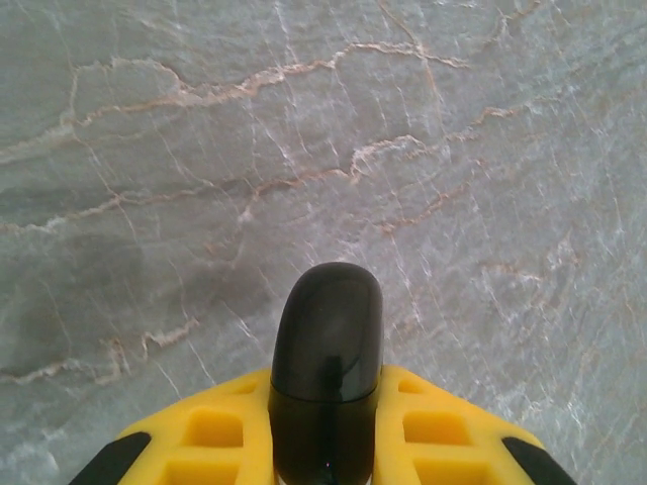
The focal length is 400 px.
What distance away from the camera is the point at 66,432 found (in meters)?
0.10

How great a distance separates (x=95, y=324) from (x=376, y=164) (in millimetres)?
112

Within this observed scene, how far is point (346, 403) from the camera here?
0.07 meters

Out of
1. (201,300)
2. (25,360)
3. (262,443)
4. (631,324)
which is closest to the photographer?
(262,443)

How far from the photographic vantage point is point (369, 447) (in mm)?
69

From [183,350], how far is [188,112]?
0.07m

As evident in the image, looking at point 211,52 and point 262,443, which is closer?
point 262,443

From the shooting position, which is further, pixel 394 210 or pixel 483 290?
pixel 483 290

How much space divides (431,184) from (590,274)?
13.6cm

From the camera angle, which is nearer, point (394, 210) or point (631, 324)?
point (394, 210)

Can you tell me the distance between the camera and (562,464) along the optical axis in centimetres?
20.8

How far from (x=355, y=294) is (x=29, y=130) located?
0.10m

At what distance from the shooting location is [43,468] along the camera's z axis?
9.9 cm

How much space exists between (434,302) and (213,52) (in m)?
0.13

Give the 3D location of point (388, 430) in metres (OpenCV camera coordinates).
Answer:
(0.011, 0.030, 0.063)

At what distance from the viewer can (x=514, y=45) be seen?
21.0 centimetres

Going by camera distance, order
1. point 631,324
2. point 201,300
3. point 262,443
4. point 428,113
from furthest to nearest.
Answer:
point 631,324 → point 428,113 → point 201,300 → point 262,443

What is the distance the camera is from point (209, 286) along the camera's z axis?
12.3cm

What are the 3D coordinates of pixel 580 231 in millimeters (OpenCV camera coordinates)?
(154, -7, 231)

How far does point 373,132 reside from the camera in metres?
0.16

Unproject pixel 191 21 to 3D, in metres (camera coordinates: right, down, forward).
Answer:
(-0.040, -0.070, 0.125)

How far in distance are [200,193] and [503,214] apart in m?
0.15

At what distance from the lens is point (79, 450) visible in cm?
10.3
